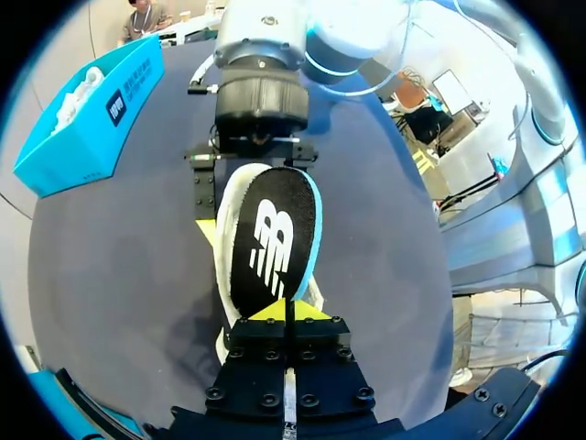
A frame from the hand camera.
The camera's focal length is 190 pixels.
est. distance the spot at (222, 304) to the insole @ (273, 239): 5.5in.
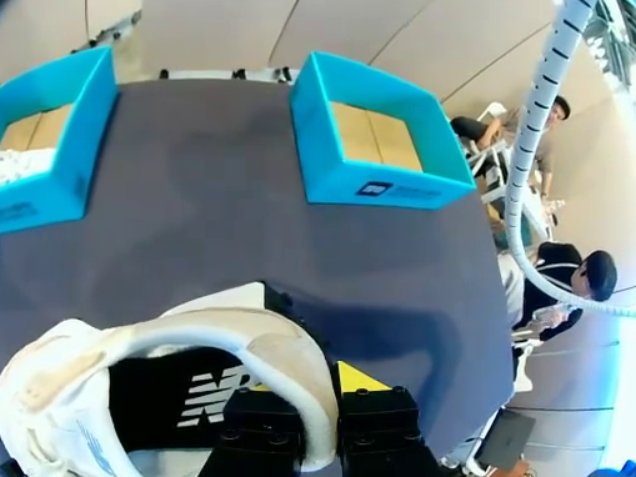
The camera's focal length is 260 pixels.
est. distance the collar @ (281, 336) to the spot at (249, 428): 1.5in.
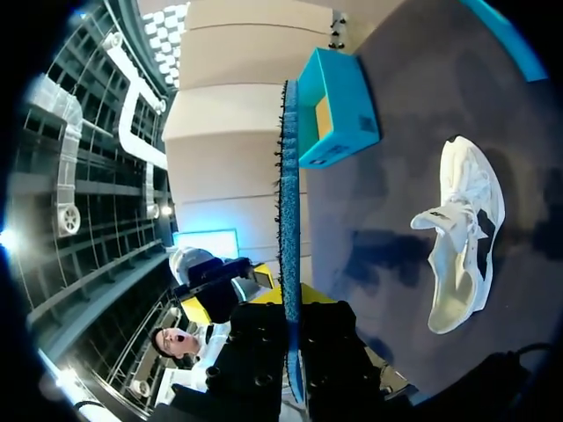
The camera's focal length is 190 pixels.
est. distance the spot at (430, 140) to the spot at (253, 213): 71.2in.
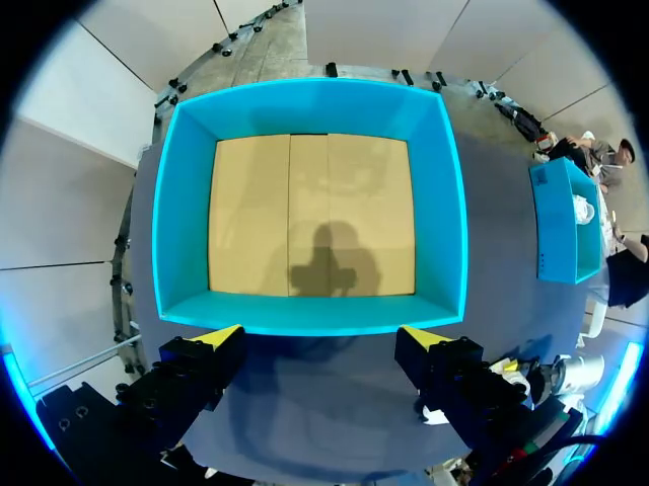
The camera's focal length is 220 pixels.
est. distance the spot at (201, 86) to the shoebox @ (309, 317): 70.9in.
